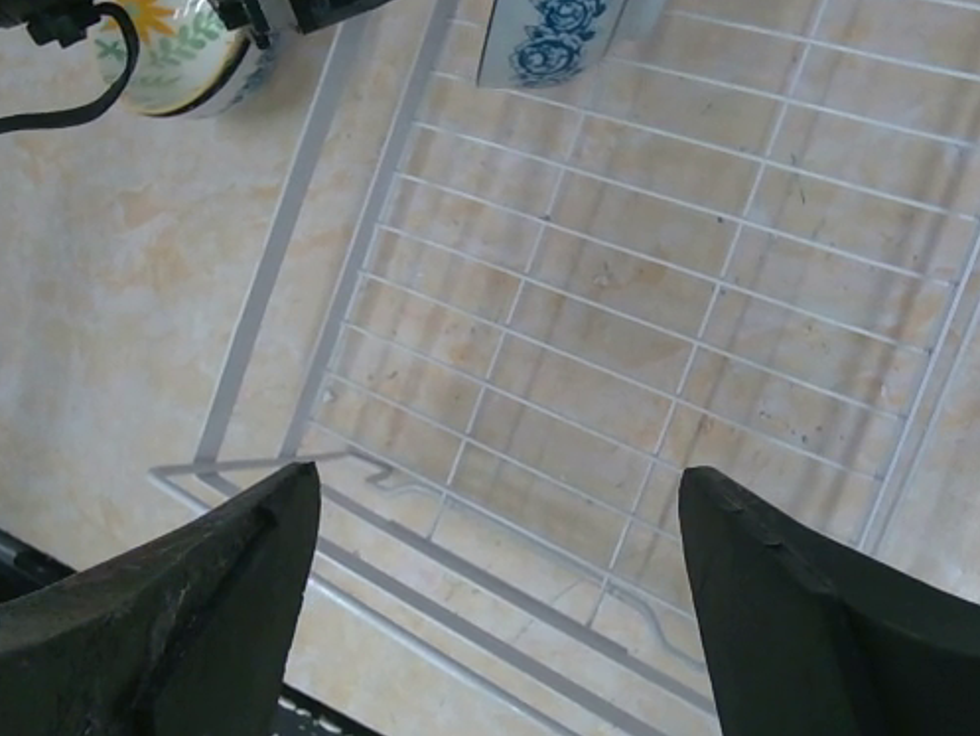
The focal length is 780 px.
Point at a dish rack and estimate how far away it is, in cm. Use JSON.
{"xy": [718, 249], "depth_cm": 36.7}
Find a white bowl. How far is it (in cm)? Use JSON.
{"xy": [560, 0], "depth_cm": 24.6}
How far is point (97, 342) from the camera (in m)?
0.517
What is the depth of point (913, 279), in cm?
33.5
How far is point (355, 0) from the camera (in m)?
0.202
